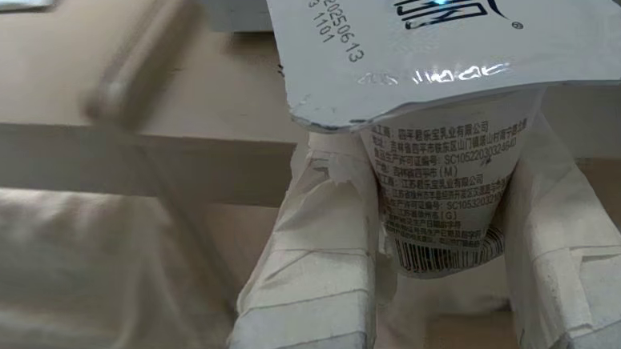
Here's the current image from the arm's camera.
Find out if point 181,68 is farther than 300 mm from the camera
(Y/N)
Y.

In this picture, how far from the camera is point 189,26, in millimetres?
455

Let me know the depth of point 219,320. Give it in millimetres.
805

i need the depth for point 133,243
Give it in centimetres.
77.4

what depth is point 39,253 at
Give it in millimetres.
838

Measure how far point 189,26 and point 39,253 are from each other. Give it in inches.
21.2

